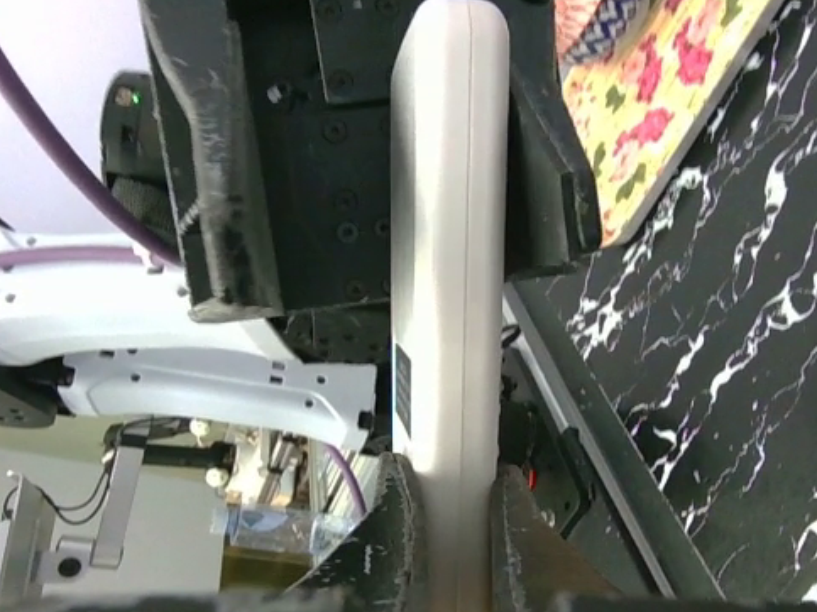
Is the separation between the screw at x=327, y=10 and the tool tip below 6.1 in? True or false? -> True.
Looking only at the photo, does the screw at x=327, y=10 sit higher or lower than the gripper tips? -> Higher.
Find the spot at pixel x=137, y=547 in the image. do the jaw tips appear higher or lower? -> Higher.
